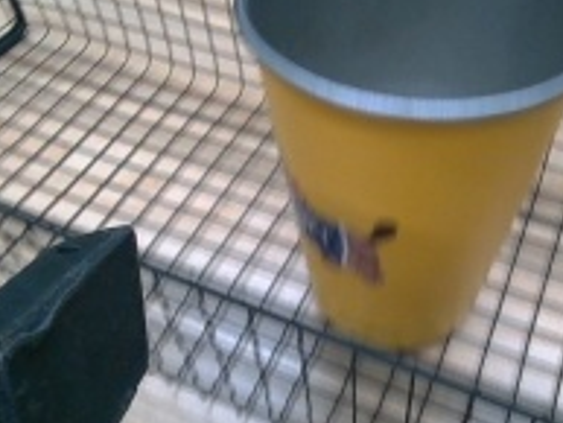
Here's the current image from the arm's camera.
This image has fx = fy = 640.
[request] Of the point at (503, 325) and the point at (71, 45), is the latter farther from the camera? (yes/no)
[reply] yes
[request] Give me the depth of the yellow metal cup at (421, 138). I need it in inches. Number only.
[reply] 4.9
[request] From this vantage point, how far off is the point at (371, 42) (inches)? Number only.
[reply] 7.6
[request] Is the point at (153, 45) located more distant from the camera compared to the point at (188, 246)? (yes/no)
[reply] yes
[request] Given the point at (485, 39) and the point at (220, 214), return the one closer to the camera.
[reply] point at (485, 39)
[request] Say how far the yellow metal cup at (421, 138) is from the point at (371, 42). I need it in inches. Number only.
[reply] 3.0
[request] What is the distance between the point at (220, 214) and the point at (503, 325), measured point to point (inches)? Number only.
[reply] 4.6
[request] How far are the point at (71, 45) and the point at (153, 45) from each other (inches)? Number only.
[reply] 1.7
